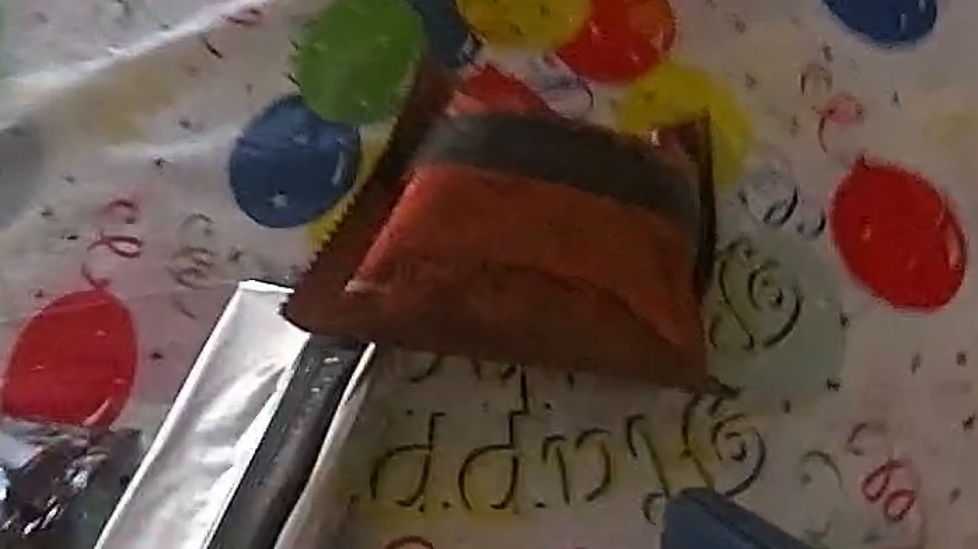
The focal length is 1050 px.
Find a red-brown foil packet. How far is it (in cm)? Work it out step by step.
Position in the image: (524, 252)
Edge pixels: (356, 196), (712, 246)
Size in pixels = √((712 − 356)² + (246 − 196)²) = 359 px
True size ≈ 8.7 cm
Depth = focal length × true size / size in pixels = 1050 × 8.7 / 359 = 25.4 cm
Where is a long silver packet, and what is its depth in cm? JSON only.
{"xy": [216, 518], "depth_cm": 22.5}
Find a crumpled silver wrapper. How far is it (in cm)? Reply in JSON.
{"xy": [20, 462], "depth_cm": 26.3}
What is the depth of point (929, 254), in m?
0.25
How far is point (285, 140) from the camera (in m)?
0.32
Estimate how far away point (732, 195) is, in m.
0.28
